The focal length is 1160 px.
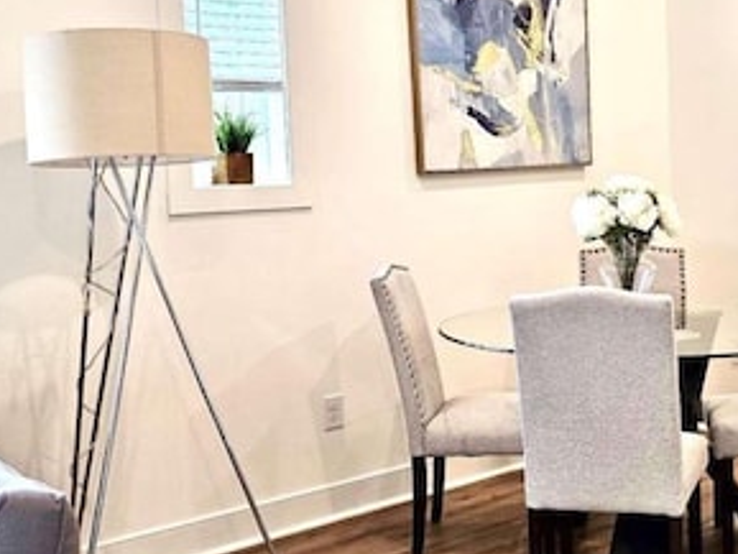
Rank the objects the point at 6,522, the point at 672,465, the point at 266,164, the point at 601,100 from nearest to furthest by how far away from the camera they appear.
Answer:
the point at 6,522 → the point at 672,465 → the point at 266,164 → the point at 601,100

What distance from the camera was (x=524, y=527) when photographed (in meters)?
3.98

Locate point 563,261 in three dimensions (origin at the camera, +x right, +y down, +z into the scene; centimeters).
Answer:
(83, -6, 491)

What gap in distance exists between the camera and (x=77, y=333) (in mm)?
3691

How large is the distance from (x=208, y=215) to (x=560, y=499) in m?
1.55

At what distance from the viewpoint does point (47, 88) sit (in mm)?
3001

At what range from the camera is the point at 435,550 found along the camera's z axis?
382cm

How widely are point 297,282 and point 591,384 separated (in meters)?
1.47

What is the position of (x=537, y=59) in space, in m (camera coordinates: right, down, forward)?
(0.69, -0.89, 4.69)

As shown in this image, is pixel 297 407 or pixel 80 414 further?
pixel 297 407

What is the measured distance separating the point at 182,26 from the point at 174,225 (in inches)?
25.2

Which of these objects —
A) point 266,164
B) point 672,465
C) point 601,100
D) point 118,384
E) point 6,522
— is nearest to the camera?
point 6,522

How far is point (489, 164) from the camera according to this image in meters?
4.58

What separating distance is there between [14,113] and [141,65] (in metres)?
0.72

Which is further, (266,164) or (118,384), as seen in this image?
(266,164)

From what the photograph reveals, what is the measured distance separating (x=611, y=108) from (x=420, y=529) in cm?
223

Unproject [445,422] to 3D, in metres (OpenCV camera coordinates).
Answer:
(0.25, 0.46, 3.72)

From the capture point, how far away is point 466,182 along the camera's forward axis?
15.0 feet

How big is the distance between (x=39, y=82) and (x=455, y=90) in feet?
6.09

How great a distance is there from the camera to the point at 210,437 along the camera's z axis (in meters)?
3.94

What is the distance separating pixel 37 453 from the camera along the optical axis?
364cm

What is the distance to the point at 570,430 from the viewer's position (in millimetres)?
2954

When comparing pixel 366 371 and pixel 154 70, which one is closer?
pixel 154 70
